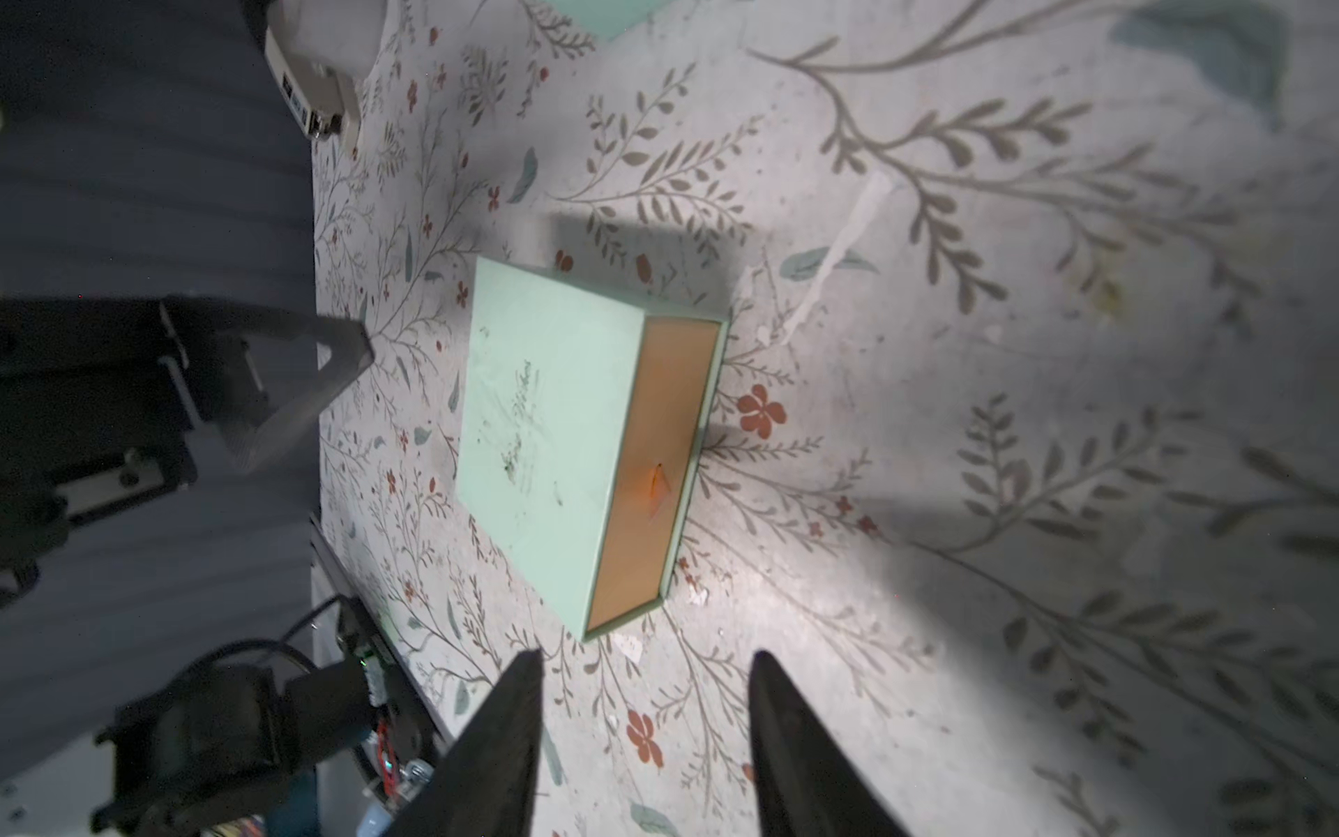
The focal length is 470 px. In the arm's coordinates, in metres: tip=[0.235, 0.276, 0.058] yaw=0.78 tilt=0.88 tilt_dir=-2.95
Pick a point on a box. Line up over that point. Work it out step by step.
Box: pixel (593, 367)
Going straight down, the gripper lands at: (778, 604)
Gap right in the picture ≈ -0.034 m
Gap up in the picture ≈ 0.060 m
Picture right, in the arm's axes = (cos(yaw), sin(yaw)) = (cos(0.78), sin(0.78)) = (0.711, 0.703)
Picture up, in the arm's axes = (-sin(yaw), cos(yaw)) = (-0.703, 0.711)
Move = gap right × picture right + gap up × picture up = -0.034 × (0.711, 0.703) + 0.060 × (-0.703, 0.711) = (-0.066, 0.019) m
Target = tip + move = (0.235, 0.276) + (-0.066, 0.019) = (0.169, 0.295) m
Distance to move = √((-0.066)² + 0.019²) = 0.069 m
Lined up before the move (within 0.02 m)? 0.069 ≥ 0.02, so no
